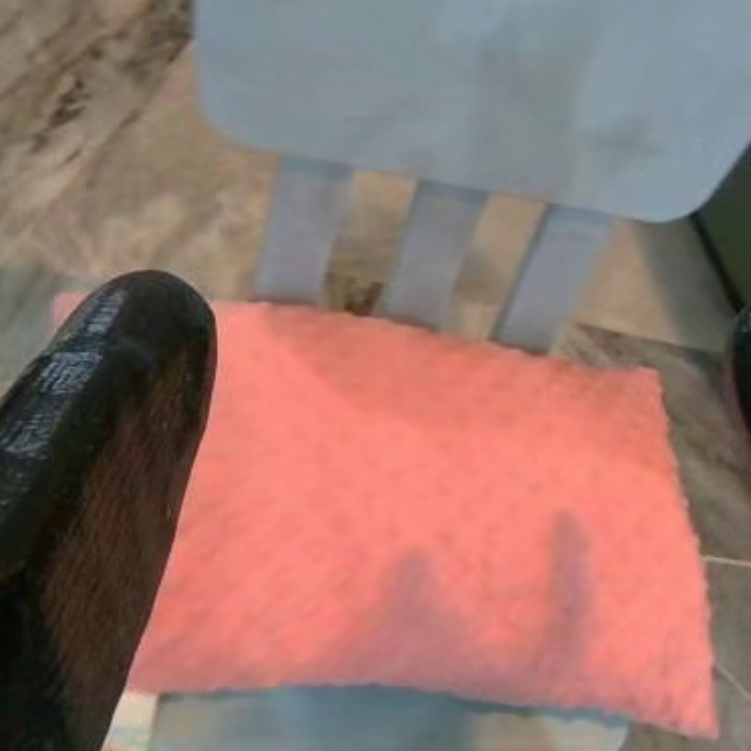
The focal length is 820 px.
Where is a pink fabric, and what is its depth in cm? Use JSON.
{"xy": [423, 510], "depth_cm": 44.9}
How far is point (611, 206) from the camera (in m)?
0.525
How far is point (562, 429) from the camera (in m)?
0.511
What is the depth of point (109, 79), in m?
1.101
